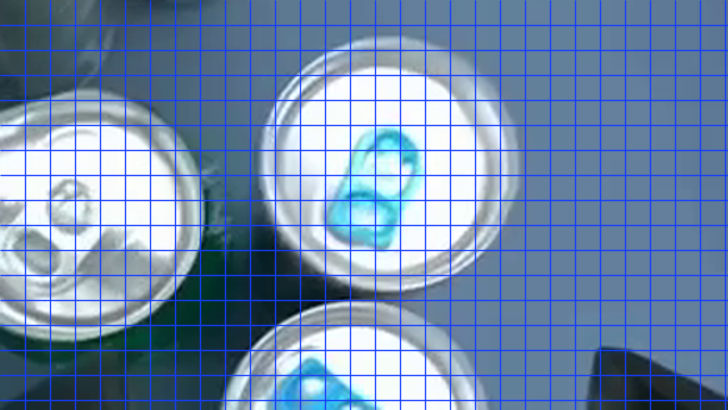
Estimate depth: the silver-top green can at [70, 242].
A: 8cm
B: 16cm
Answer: B
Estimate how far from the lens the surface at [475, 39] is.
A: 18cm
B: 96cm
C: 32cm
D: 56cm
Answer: C
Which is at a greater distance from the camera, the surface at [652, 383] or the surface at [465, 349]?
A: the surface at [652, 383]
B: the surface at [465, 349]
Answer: B
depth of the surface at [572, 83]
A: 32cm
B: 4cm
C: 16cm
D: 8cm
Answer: A
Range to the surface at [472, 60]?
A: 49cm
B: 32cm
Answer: B
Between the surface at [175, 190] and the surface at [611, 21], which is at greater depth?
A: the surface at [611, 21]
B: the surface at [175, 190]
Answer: A
